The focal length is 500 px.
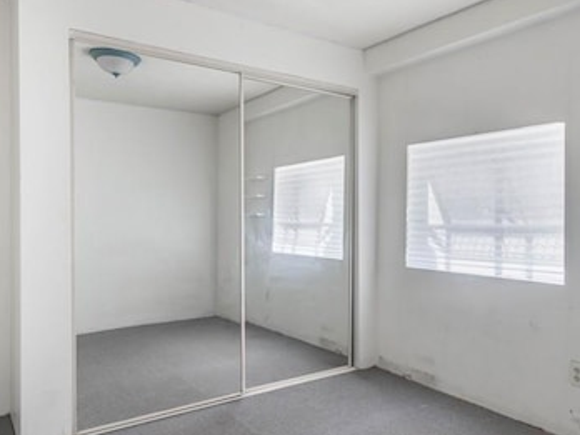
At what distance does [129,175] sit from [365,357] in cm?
228

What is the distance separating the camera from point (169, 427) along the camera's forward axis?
10.4 ft

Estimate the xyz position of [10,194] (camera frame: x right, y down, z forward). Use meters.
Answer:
(-1.71, -0.15, 3.49)

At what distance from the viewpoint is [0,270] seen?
3.51 metres

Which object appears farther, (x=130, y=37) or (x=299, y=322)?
(x=299, y=322)

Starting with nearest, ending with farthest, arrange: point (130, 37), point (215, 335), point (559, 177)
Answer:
point (559, 177)
point (130, 37)
point (215, 335)

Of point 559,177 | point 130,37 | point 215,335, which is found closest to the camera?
point 559,177

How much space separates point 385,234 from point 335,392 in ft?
4.23

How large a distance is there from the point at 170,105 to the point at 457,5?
2112 millimetres

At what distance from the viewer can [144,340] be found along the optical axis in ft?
12.4

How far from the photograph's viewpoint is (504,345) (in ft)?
9.96

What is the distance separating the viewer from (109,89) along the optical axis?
3.45m

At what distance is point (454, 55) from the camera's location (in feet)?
11.3

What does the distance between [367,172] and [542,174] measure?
1573mm

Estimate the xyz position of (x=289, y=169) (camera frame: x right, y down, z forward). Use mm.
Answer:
(18, -377, 3979)

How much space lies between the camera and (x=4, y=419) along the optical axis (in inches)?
136

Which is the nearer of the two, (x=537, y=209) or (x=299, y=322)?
(x=537, y=209)

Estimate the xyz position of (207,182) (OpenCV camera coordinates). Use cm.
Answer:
(-57, -26, 382)

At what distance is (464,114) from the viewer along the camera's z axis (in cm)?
334

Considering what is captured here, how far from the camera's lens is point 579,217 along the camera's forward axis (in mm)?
2600

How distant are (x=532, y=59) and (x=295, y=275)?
7.60ft

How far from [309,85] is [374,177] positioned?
0.91 m

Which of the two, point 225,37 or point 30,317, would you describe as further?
point 225,37
